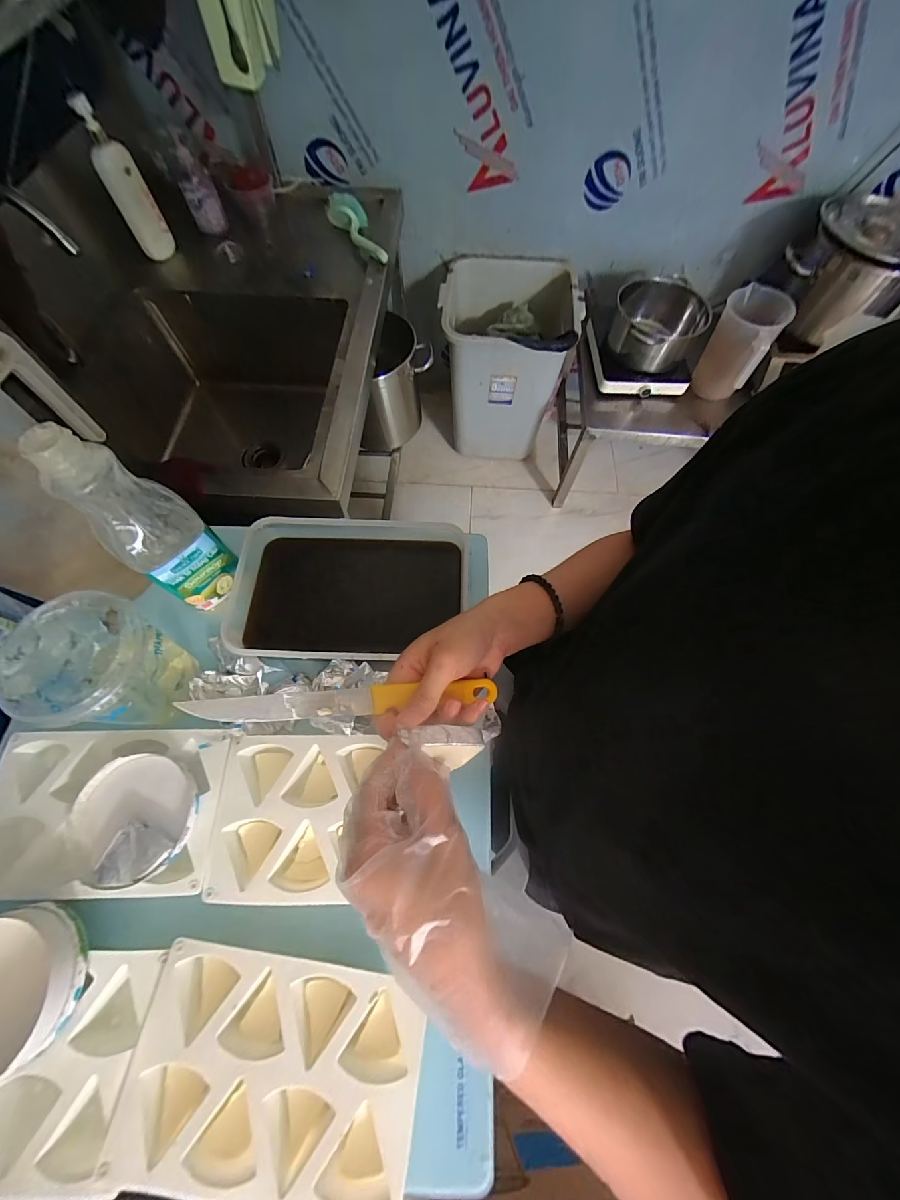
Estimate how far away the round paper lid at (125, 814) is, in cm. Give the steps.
Edge pixels: (133, 754), (133, 885)
True span parallel to the image plane ≈ 12.4 cm
Apparent span = 885 - 754 = 131 px
Focal length ≈ 390 px
Depth = focal length × true span / apparent span = 390 × 12.4 / 131 = 36.9 cm
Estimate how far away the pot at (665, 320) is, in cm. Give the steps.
Edge pixels: (610, 326), (709, 325)
True span parallel to the image plane ≈ 31.6 cm
Apparent span = √((709 - 610)² + (326 - 325)²) = 99 px
Depth = focal length × true span / apparent span = 390 × 31.6 / 99 = 124.5 cm
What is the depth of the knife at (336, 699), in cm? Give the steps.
Edge pixels: (179, 709), (496, 695)
True span parallel to the image plane ≈ 21.9 cm
Apparent span = √((496 - 179)² + (709 - 695)²) = 317 px
Depth = focal length × true span / apparent span = 390 × 21.9 / 317 = 26.9 cm
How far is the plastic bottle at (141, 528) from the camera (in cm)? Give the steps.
Edge pixels: (22, 435), (230, 591)
True span parallel to the image plane ≈ 25.8 cm
Apparent span = √((230 - 22)² + (591 - 435)²) = 260 px
Depth = focal length × true span / apparent span = 390 × 25.8 / 260 = 38.7 cm
